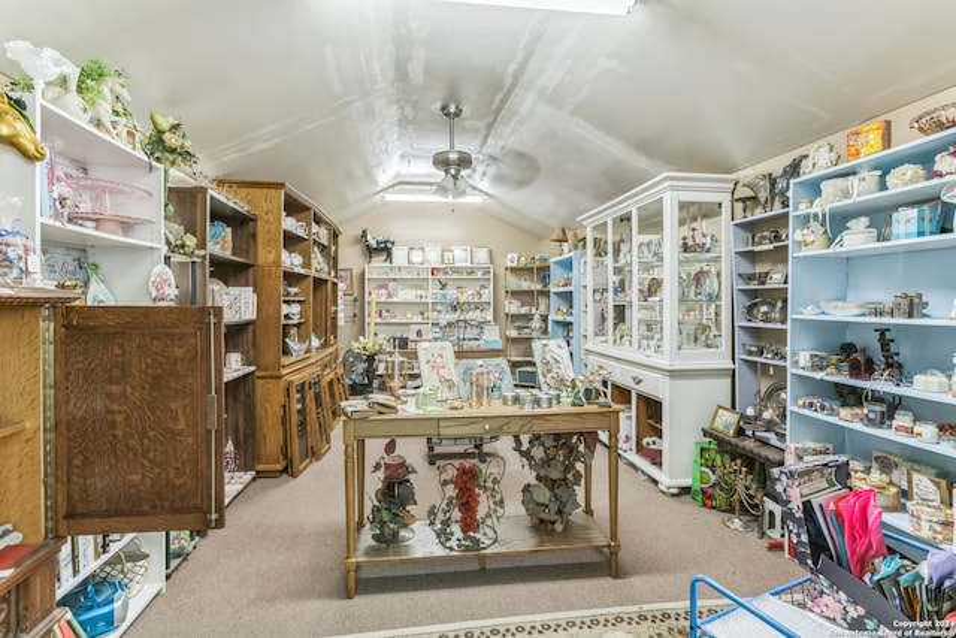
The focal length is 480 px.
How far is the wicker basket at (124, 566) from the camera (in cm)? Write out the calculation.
Edge pixels: (93, 578), (136, 536)
Physical size ~ 27.2 cm
Size in the image = sqrt((136 - 93)**2 + (578 - 536)**2) = 60 px
Depth = focal length * physical size / size in the image = 480 * 27.2 / 60 = 217.6 cm
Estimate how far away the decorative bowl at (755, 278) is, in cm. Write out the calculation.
Edge pixels: (738, 277), (768, 276)
Physical size ~ 20.1 cm
Size in the image = sqrt((768 - 738)**2 + (277 - 276)**2) = 30 px
Depth = focal length * physical size / size in the image = 480 * 20.1 / 30 = 321.6 cm
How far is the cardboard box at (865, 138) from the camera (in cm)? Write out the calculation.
Edge pixels: (845, 147), (891, 131)
Physical size ~ 23.0 cm
Size in the image = sqrt((891 - 845)**2 + (147 - 131)**2) = 49 px
Depth = focal length * physical size / size in the image = 480 * 23.0 / 49 = 225.3 cm
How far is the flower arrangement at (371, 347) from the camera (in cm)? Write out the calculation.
Edge pixels: (351, 346), (387, 346)
Physical size ~ 33.0 cm
Size in the image = 387 - 351 = 36 px
Depth = focal length * physical size / size in the image = 480 * 33.0 / 36 = 440.0 cm
